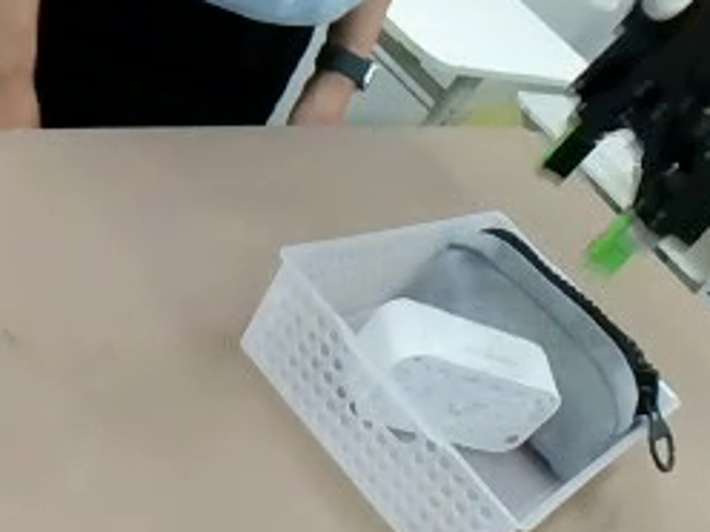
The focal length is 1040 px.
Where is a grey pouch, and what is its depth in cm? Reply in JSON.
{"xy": [490, 278], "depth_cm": 74.1}
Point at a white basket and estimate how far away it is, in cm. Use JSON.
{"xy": [453, 501], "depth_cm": 55.8}
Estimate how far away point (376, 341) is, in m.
0.627
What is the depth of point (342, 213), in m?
0.830
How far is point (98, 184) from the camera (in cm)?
66.6
